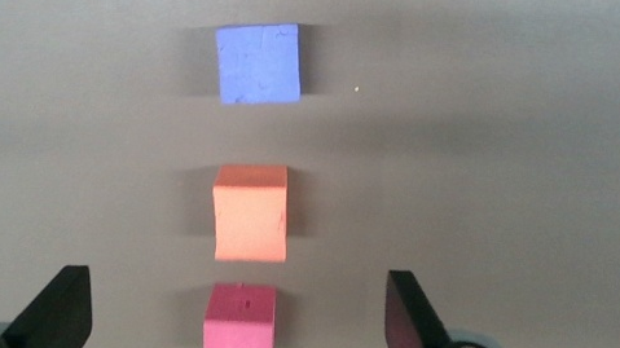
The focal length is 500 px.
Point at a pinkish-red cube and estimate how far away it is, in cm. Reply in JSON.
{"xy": [240, 333], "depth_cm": 43.0}
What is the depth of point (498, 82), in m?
0.432
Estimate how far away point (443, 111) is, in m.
0.440
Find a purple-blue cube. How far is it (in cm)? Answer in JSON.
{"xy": [259, 64], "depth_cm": 38.3}
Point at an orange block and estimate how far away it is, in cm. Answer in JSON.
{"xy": [251, 212], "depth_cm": 40.7}
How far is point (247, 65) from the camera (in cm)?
38.4
